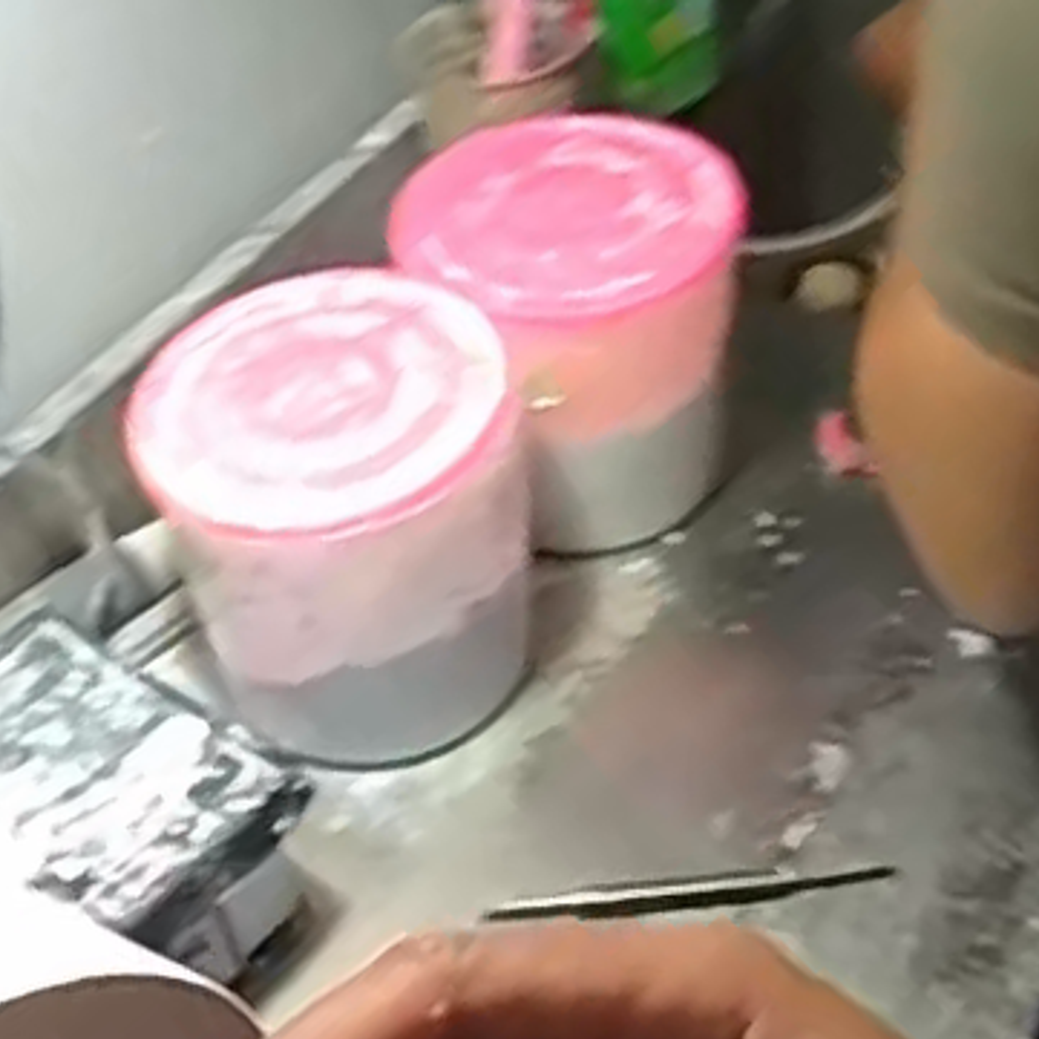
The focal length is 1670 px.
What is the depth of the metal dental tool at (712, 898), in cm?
69.0
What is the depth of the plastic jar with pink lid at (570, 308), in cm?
81.8
